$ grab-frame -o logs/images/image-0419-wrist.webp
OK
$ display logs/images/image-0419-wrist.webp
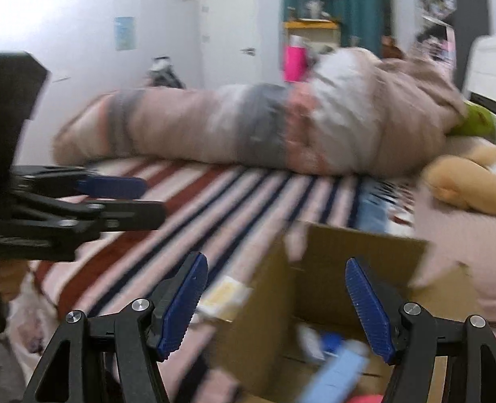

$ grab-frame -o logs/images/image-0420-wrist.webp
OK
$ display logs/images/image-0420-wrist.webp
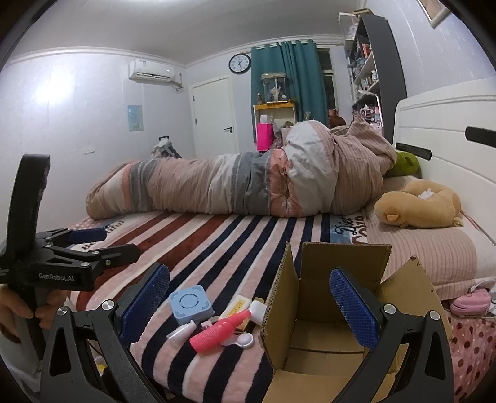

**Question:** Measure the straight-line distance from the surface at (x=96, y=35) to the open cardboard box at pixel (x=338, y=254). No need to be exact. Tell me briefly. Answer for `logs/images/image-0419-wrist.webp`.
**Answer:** Somewhere around 282 cm.

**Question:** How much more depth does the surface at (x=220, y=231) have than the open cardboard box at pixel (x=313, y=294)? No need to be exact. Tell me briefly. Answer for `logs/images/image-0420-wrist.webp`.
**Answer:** 41 cm farther.

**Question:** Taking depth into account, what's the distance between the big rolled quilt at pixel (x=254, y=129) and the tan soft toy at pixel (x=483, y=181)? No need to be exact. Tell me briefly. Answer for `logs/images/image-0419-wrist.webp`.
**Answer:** approx 59 cm

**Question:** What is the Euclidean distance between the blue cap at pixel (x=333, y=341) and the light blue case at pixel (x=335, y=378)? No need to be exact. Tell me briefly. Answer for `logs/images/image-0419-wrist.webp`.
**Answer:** approx 9 cm

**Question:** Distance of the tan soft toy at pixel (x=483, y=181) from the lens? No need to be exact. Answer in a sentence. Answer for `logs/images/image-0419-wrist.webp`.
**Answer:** That's 31 cm.

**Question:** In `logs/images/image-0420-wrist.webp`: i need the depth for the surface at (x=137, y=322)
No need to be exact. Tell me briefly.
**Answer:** Around 7 cm.

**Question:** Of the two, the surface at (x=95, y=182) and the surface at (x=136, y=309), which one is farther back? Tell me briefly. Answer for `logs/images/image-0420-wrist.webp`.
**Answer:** The surface at (x=95, y=182).

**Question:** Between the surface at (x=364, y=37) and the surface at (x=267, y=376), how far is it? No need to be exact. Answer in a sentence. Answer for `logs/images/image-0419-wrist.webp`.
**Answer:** I get 300 cm.

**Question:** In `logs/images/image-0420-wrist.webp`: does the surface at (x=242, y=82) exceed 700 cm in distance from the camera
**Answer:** No

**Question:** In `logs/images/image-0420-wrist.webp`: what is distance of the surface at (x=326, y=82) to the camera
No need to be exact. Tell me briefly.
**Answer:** About 231 cm from the camera.

